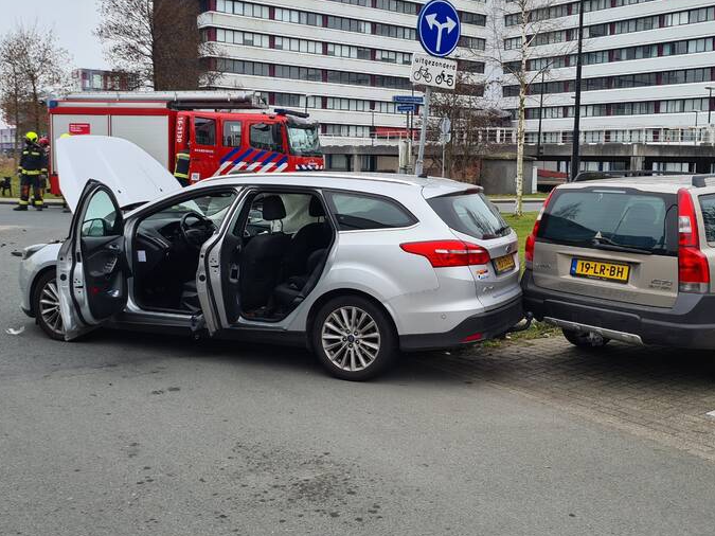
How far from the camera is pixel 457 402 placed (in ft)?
18.6

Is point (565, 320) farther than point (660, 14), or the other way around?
point (660, 14)

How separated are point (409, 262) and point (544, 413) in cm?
144

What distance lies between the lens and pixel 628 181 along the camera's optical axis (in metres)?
6.23

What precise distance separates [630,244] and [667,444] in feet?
5.46

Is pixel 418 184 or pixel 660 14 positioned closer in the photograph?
pixel 418 184

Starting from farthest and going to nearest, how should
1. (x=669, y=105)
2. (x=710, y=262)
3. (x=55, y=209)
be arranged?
1. (x=669, y=105)
2. (x=55, y=209)
3. (x=710, y=262)

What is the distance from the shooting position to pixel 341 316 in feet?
20.1

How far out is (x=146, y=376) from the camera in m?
6.30

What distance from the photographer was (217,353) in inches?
277

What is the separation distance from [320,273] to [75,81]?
3746 centimetres

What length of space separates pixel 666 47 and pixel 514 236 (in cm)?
7320

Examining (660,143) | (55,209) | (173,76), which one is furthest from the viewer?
(660,143)

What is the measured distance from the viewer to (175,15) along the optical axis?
36.7 meters

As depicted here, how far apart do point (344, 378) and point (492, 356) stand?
1.57 meters

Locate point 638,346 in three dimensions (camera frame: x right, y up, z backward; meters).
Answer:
(2.63, -0.74, -7.35)

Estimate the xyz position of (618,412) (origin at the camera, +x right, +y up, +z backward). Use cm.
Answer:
(181, -100, -546)

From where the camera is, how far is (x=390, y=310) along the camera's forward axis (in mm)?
5896

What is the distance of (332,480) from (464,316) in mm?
1916

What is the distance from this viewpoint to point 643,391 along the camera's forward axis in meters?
5.95

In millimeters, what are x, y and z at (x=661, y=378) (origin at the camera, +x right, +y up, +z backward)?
(2438, -890, -6280)

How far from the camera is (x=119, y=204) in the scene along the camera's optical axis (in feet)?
22.9

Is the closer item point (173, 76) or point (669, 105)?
point (173, 76)
